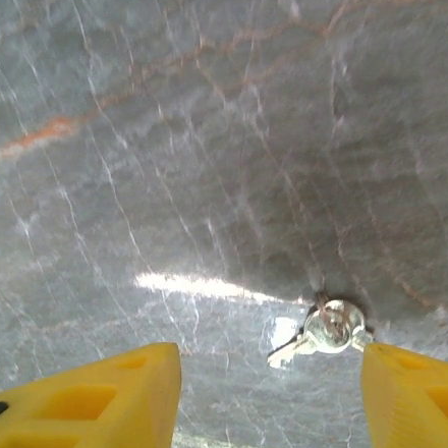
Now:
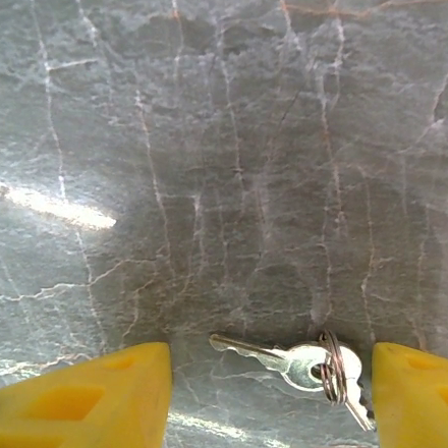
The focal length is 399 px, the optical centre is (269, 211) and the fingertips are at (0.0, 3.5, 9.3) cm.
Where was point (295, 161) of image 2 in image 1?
[258, 178]
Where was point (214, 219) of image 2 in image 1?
[223, 233]
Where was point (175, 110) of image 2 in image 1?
[179, 172]
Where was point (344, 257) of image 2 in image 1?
[317, 234]
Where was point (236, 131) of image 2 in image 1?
[216, 172]
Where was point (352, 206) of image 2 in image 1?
[307, 196]
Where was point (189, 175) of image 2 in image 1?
[199, 209]
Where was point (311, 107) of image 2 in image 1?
[254, 141]
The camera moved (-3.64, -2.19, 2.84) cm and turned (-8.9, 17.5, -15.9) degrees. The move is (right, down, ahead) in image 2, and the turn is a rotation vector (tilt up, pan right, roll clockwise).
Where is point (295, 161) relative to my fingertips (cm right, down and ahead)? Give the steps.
In image 1: (258, 178)
Lens distortion: small
With the camera's turn undone = (258, 178) rotated by (8.9, -17.5, 15.9) degrees = (150, 91)
Disparity in x = 150 - 295 = -145 px
Pixels from centre = 150 - 269 = -119 px
Depth = (focal length * move right - pixels from centre * move ahead) / disparity = (399 * (-3.64) - (-119) * 2.84) / (-145) = (-1452.36 - (-337.96)) / (-145) = -1114.4 / (-145) = 7.7 cm
Right of the camera = (x - centre x) * depth / focal length = (295 - 269) * 7.7 / 399 = 0.5 cm
Down from the camera = (y - centre y) * depth / focal length = (161 - 211) * 7.7 / 399 = -1.0 cm
Offset = (right, down, depth) - fingertips = (0.5, -1.0, 7.7) - (0.0, 3.5, 9.3) = (0.5, -4.5, -1.6) cm
Between the fingers? no
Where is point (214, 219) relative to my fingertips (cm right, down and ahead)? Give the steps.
In image 1: (223, 233)
Lens distortion: small
With the camera's turn undone = (223, 233) rotated by (8.9, -17.5, 15.9) degrees = (96, 138)
Disparity in x = 96 - 214 = -118 px
Pixels from centre = 96 - 269 = -173 px
Depth = (focal length * move right - pixels from centre * move ahead) / disparity = (399 * (-3.64) - (-173) * 2.84) / (-118) = (-1452.36 - (-491.32)) / (-118) = -961.04 / (-118) = 8.1 cm
Right of the camera = (x - centre x) * depth / focal length = (214 - 269) * 8.1 / 399 = -1.1 cm
Down from the camera = (y - centre y) * depth / focal length = (219 - 211) * 8.1 / 399 = 0.2 cm
Offset = (right, down, depth) - fingertips = (-1.1, 0.2, 8.1) - (0.0, 3.5, 9.3) = (-1.1, -3.3, -1.2) cm
Between the fingers? no
